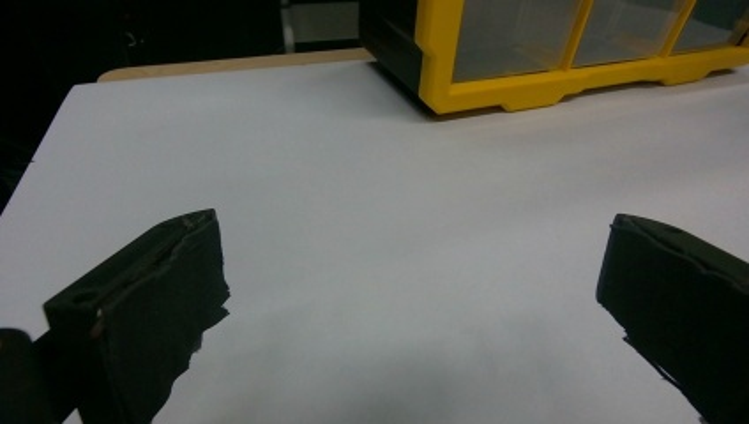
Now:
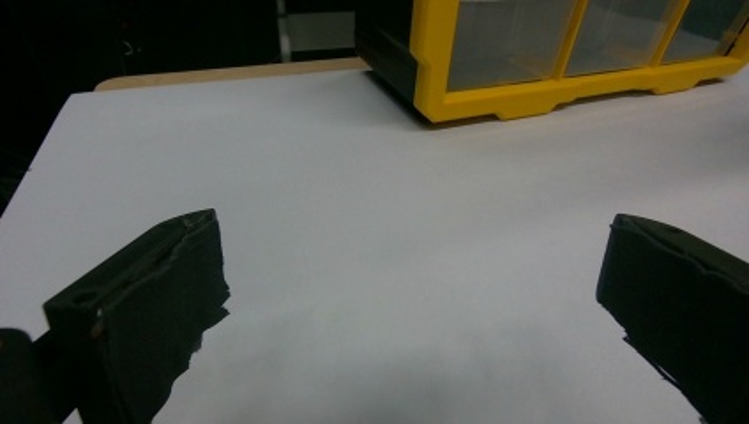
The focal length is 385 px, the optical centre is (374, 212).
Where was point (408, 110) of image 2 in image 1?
[413, 101]
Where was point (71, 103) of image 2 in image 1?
[73, 94]
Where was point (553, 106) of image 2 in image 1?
[560, 98]
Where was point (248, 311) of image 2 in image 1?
[248, 308]
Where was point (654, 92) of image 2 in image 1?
[663, 83]
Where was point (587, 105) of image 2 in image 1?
[594, 96]
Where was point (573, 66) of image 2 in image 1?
[581, 56]
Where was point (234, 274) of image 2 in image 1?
[237, 267]
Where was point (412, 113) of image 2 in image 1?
[417, 105]
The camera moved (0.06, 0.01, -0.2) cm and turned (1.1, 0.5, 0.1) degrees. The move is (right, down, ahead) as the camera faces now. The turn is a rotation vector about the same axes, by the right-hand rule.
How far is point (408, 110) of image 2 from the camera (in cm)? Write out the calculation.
In image 1: (413, 101)
Lens distortion: small
Corrected for the turn = (413, 101) rotated by (-1.1, -0.5, -0.1) degrees = (409, 109)
Shift in x = 409 - 408 = 1 px, too small to triangulate
Estimated depth ≈ 32.8 cm
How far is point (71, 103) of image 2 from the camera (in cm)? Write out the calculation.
In image 1: (73, 94)
Lens distortion: small
Corrected for the turn = (73, 94) rotated by (-1.1, -0.5, -0.1) degrees = (69, 102)
Shift in x = 69 - 71 = -2 px, too small to triangulate
Estimated depth ≈ 31.1 cm
